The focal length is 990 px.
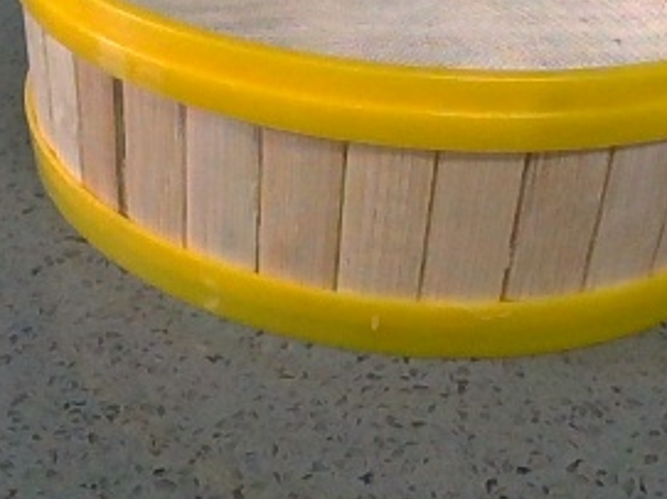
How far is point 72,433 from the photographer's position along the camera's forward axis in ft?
0.627

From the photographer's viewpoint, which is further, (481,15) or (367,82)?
(481,15)

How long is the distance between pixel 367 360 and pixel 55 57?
0.099 meters

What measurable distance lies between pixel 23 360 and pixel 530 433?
4.17 inches

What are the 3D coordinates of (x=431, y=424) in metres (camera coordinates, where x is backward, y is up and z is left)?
(-0.201, -0.035, -0.020)

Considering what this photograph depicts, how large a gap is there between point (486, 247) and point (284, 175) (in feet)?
0.142

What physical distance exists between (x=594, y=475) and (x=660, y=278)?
5.1 cm

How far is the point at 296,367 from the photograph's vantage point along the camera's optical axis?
212 mm

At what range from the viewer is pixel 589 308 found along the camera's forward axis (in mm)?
215

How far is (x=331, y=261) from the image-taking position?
0.205 meters

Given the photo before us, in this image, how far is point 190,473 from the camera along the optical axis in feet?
0.611

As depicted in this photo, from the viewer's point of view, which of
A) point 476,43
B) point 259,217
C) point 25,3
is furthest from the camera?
point 476,43

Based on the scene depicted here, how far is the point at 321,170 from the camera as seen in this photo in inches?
7.56

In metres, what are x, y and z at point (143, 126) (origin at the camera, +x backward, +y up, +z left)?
(-0.205, 0.026, 0.040)

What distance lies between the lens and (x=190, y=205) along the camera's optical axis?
209mm

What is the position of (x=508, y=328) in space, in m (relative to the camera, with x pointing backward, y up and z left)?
(-0.213, -0.017, -0.037)

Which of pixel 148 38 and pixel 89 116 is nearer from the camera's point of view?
pixel 148 38

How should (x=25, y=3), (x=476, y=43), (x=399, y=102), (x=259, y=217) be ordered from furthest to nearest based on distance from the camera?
(x=476, y=43), (x=25, y=3), (x=259, y=217), (x=399, y=102)

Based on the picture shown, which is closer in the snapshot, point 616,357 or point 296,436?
point 296,436

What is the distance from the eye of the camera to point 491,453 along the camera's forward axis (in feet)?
0.644

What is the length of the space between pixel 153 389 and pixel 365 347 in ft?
0.152

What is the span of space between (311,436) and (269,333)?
3.1 cm

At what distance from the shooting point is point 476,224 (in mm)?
197
